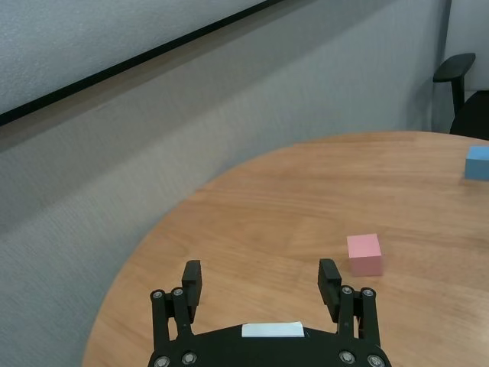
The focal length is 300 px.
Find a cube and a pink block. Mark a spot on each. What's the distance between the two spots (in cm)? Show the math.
Cube: pixel (477, 156), depth ≈ 35.4 cm
Pink block: pixel (364, 248), depth ≈ 30.0 cm
Difference across the image ≈ 18.6 cm
Depth difference = 35.4 − 30.0 = 5.4 cm
Straight-line distance = √(difference across the image² + depth difference²) = √(18.6² + 5.4²) = 19.4 cm
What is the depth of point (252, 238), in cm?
41.3
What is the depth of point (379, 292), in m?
0.29
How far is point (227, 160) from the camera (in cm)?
60.9
